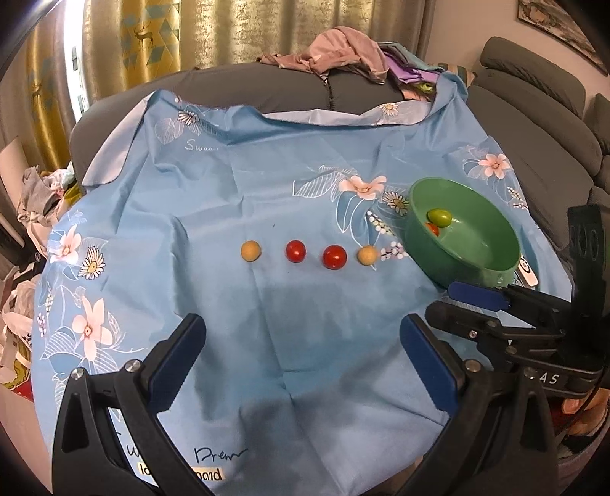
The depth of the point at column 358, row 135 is 59cm.
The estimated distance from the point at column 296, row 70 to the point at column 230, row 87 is 20cm.
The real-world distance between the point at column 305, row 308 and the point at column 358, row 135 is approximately 53cm.
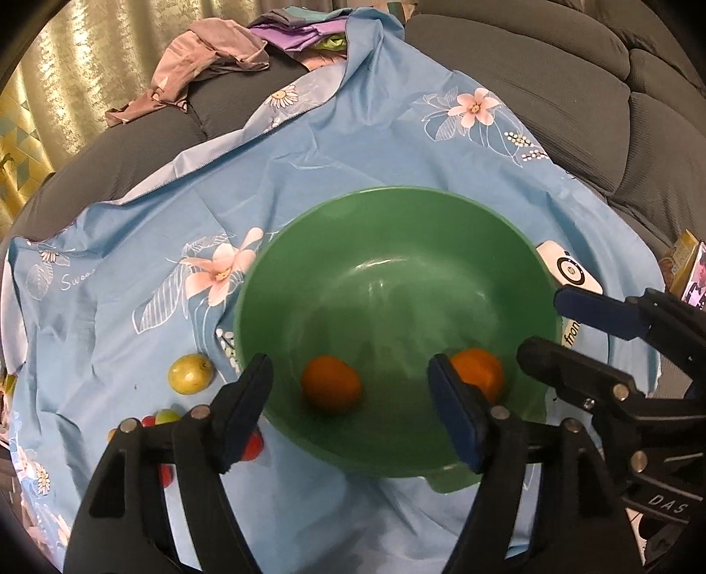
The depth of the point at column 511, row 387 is 14cm.
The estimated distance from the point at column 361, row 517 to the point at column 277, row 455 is 8cm.
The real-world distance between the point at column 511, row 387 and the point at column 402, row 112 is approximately 56cm.
